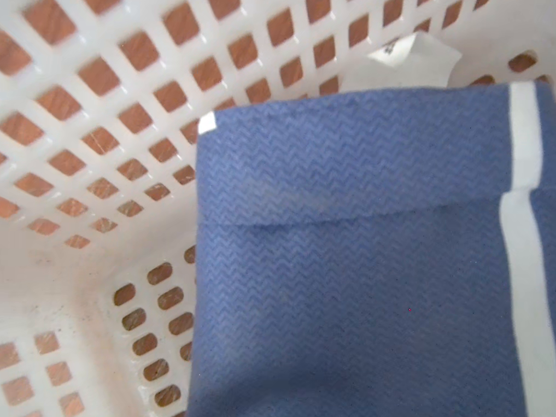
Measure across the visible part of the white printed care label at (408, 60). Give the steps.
Actual size ≈ 3.5 cm
Opposite edges: (358, 63), (459, 58)
Apparent size = √((459 - 358)² + (63 - 58)²) = 101 px
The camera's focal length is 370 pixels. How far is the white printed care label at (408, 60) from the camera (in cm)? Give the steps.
Depth = focal length · actual size / apparent size = 370 · 3.5 / 101 = 12.8 cm
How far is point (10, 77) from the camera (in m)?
0.075
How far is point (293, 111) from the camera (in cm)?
10.5
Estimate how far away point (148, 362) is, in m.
0.141
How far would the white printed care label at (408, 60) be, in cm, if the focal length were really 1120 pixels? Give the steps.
Depth = focal length · actual size / apparent size = 1120 · 3.5 / 101 = 38.8 cm
